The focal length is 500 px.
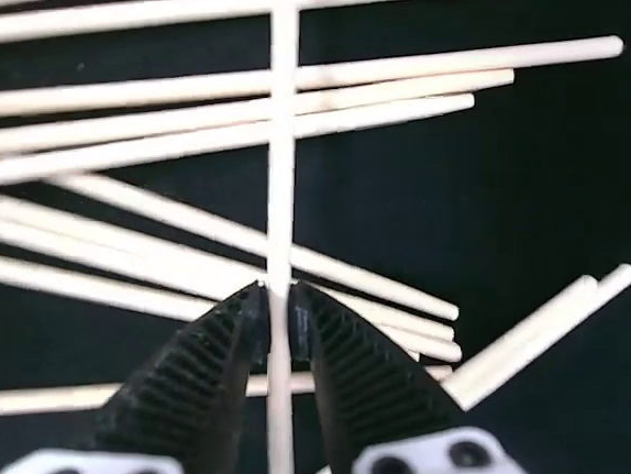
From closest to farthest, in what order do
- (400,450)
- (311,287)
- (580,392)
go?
(400,450) < (311,287) < (580,392)

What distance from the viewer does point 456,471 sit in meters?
0.08

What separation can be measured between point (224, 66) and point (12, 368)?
4.33 inches

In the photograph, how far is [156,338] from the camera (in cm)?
15.3

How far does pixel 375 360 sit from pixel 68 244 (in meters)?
0.10

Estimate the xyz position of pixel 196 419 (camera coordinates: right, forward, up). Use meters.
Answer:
(-0.021, 0.089, -0.033)

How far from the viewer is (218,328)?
0.11 meters

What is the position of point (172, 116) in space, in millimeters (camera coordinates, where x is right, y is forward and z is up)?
(-41, 141, 34)

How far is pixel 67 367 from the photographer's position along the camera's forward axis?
0.15 m

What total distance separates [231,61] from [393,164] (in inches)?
2.19

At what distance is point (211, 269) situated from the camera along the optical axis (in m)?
0.15

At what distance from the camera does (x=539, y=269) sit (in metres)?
0.17

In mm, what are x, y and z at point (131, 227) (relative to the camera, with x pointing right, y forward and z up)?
(-54, 147, 3)

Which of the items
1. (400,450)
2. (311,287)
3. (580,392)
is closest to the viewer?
(400,450)

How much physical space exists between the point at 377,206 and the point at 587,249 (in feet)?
0.24

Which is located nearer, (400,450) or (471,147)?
(400,450)

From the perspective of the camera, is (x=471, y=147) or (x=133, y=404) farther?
(x=471, y=147)

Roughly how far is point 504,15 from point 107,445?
0.483 feet

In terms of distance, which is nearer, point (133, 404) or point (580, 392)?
point (133, 404)

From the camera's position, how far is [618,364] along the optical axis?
0.18 m

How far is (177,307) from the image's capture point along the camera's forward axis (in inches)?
5.99

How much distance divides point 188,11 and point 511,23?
0.09m

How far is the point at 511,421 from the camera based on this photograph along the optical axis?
17.7cm
